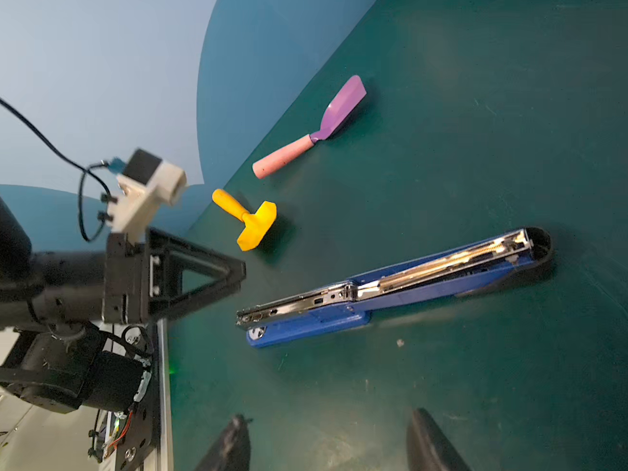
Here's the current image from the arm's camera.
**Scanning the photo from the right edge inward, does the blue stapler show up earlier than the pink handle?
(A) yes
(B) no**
A

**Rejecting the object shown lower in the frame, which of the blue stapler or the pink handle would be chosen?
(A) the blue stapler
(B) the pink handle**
B

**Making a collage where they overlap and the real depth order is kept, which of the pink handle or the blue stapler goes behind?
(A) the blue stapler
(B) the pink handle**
B

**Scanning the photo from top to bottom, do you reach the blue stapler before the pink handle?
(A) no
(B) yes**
A

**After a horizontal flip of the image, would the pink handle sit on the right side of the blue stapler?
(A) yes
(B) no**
A

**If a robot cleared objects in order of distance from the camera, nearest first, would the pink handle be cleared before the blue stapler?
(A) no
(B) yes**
A

